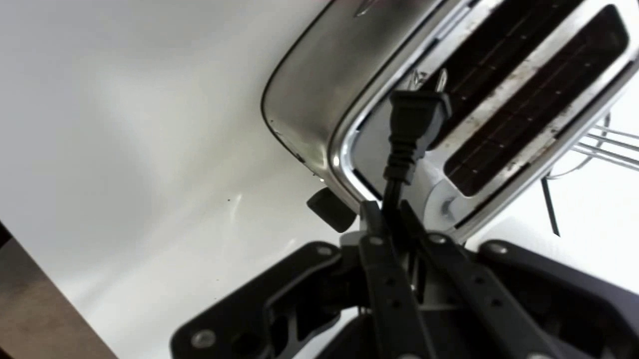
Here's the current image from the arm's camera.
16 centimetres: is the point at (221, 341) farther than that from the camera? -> No.
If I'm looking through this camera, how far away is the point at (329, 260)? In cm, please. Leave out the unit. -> 11.4
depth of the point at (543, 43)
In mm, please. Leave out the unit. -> 217
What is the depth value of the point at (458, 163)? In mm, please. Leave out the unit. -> 262
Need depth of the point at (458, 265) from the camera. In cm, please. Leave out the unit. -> 10.4
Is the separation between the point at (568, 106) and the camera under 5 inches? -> No.
